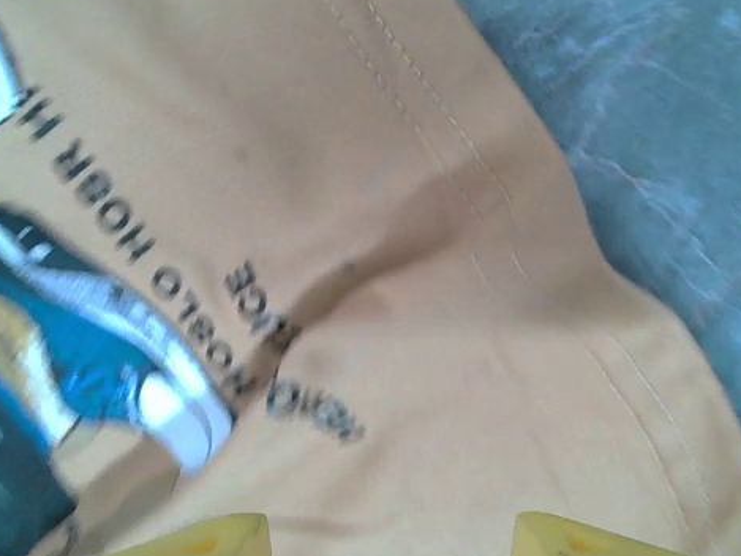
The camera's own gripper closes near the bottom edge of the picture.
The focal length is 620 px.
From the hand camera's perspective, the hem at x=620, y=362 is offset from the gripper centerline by 0.7 centimetres up.
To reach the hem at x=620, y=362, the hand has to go right.
